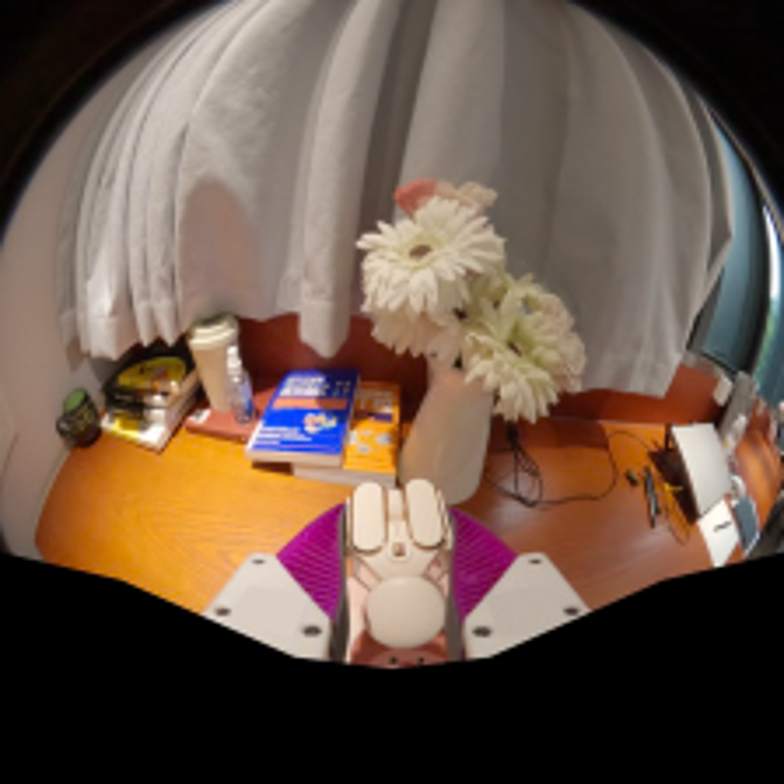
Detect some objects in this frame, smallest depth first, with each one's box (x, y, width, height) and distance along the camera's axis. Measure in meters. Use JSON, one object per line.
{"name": "white flower", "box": [357, 196, 147, 126], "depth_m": 0.214}
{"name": "white flower", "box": [462, 276, 122, 148], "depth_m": 0.241}
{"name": "pink flower", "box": [396, 178, 42, 39], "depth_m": 0.250}
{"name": "white flower", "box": [371, 308, 70, 49], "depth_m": 0.279}
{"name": "white vase", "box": [399, 360, 95, 144], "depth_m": 0.369}
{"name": "white paper cup", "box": [186, 315, 52, 98], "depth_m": 0.392}
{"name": "clear spray bottle", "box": [228, 346, 28, 78], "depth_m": 0.428}
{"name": "blue book", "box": [245, 371, 115, 95], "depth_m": 0.447}
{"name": "orange book", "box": [294, 382, 108, 104], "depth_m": 0.451}
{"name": "black cable", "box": [483, 424, 171, 84], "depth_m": 0.498}

